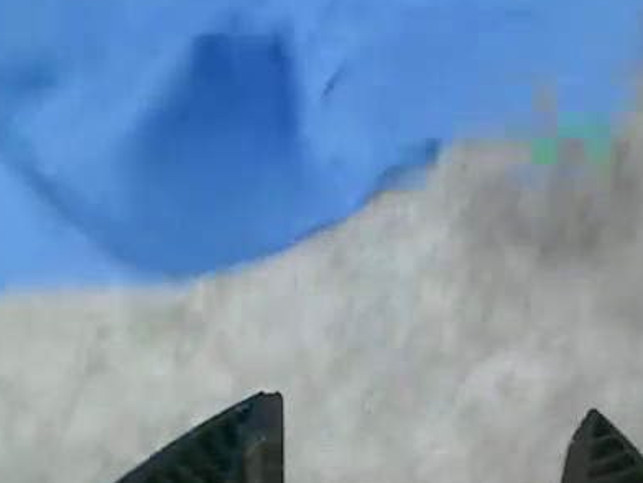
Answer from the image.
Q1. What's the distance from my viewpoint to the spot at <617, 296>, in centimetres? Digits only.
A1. 18.9

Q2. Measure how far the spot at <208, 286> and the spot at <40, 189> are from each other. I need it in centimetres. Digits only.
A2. 4.7

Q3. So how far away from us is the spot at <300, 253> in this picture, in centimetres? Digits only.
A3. 18.9

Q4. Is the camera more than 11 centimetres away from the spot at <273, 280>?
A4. yep

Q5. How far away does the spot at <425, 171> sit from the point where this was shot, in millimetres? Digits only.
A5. 180

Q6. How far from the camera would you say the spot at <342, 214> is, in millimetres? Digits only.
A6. 185

